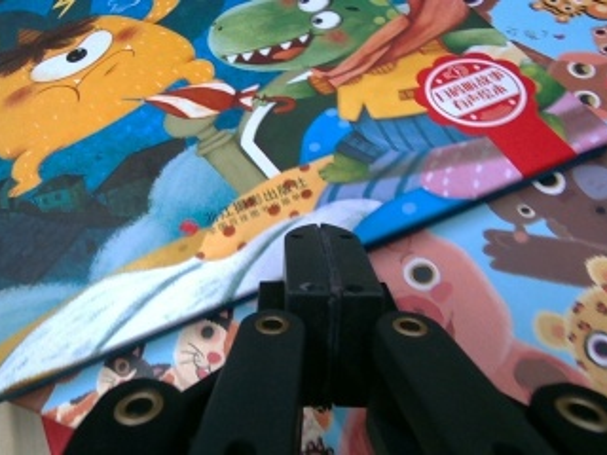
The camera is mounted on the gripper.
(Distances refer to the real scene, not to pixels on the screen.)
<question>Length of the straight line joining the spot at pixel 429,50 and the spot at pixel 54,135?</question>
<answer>My estimate is 13.2 centimeters.</answer>
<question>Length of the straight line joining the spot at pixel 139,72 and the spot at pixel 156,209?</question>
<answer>My estimate is 7.2 centimeters.</answer>
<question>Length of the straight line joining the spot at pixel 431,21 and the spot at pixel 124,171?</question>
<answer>My estimate is 12.4 centimeters.</answer>
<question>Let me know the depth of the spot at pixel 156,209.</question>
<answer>Roughly 10.4 centimeters.</answer>
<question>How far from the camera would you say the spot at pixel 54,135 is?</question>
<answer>Roughly 12.8 centimeters.</answer>
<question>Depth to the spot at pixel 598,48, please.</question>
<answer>That's 15.5 centimeters.</answer>
